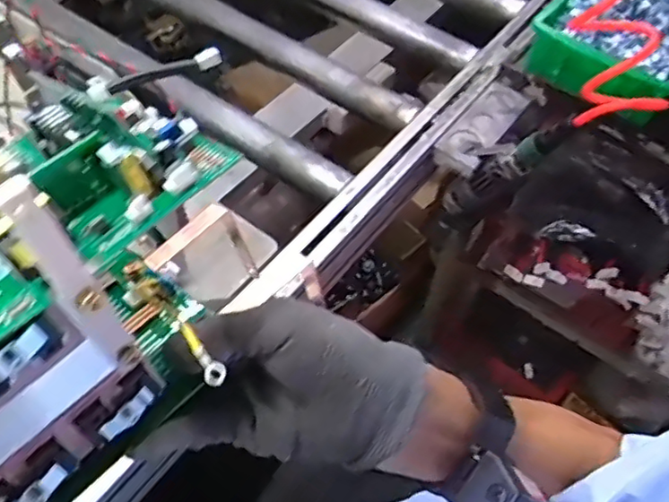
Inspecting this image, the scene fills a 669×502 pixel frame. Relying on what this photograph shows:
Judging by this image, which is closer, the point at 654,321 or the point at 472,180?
the point at 472,180

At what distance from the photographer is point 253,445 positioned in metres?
0.32

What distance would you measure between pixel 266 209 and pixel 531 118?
2.117 feet

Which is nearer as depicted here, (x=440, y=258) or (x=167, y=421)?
(x=167, y=421)

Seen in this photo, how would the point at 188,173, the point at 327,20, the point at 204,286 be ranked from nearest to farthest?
the point at 188,173 < the point at 204,286 < the point at 327,20

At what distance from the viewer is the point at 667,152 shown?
75.4cm

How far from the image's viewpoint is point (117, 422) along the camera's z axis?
0.917ft

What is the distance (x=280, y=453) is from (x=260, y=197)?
102.0 cm

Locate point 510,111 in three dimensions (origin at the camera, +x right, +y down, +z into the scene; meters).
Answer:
(0.228, -0.180, 0.809)

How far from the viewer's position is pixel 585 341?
1.09m

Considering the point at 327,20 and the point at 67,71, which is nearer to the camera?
the point at 67,71

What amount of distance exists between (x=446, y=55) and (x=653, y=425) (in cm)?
80.8

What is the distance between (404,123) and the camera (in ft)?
2.65

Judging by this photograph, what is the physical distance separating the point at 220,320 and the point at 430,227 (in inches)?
42.03

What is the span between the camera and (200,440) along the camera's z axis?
0.30 metres

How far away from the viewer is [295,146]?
28.93 inches

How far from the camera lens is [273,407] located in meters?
0.32

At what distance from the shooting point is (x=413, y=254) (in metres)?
1.38

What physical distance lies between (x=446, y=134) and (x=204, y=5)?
17.37 inches

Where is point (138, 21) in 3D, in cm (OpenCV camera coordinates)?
(-63.6, -74.3, 202.9)

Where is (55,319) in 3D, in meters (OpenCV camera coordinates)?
(-0.110, 0.027, 0.246)

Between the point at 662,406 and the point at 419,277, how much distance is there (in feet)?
1.78

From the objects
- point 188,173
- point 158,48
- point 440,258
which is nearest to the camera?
point 188,173
